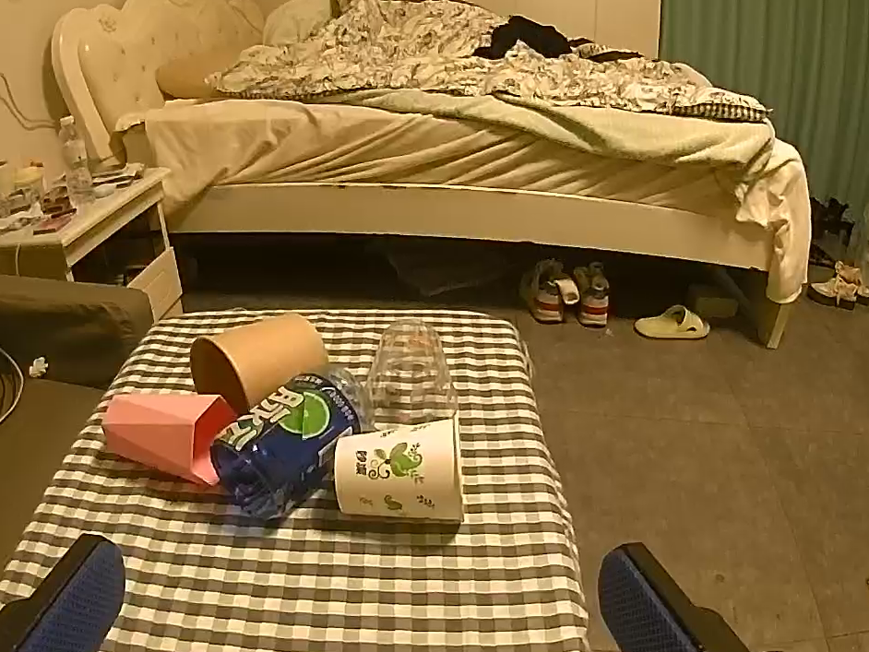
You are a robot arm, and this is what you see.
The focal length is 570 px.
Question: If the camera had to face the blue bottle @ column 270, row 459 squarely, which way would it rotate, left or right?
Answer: left

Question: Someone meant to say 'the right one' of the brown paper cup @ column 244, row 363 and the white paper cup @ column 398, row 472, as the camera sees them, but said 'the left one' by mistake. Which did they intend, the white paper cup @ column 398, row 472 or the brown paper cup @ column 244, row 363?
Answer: the white paper cup

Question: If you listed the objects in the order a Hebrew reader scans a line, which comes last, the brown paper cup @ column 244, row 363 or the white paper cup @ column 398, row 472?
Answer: the brown paper cup

